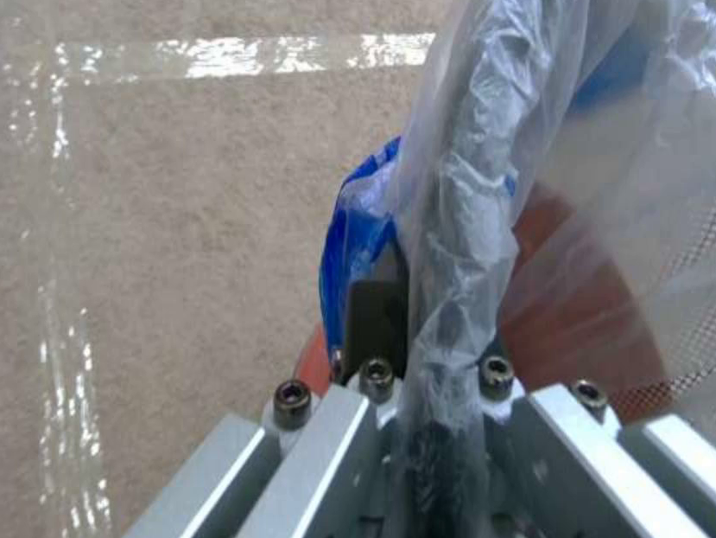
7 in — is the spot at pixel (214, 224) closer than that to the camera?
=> No
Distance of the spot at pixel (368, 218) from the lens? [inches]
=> About 5.9 in from the camera.
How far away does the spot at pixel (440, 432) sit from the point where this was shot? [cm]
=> 9.0 cm from the camera.
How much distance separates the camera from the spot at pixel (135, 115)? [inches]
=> It's roughly 17.5 in from the lens.
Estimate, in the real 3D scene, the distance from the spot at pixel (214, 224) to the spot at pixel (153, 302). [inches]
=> That's roughly 3.2 in.
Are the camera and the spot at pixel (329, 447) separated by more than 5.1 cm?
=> Yes
